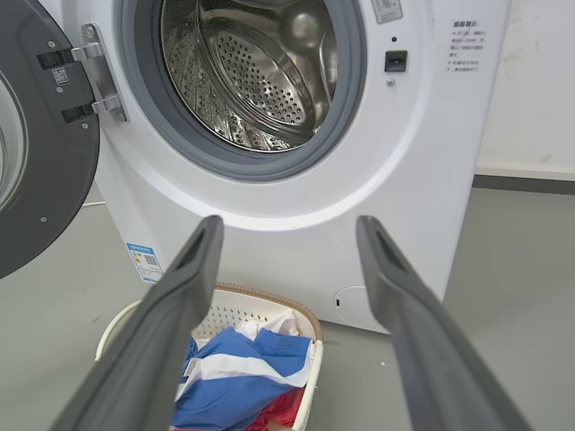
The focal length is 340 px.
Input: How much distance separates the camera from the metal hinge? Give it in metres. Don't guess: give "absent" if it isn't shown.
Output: 0.479
